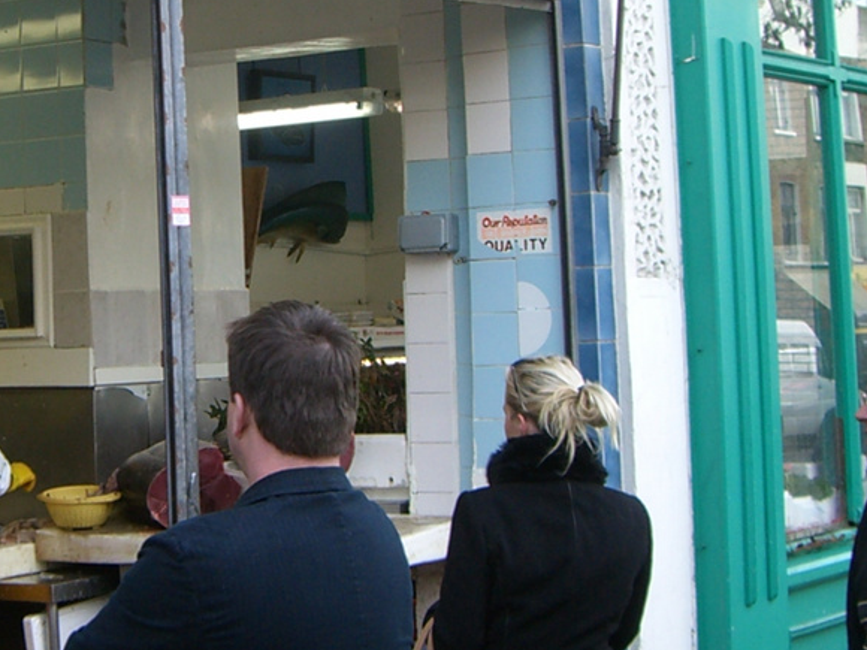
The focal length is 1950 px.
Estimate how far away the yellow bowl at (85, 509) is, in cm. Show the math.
Opposite edges: (38, 497), (122, 497)
Real span ≈ 28.4 cm
Span in pixels = 122 - 38 = 84 px
Depth = focal length × real span / span in pixels = 1950 × 28.4 / 84 = 659.3 cm
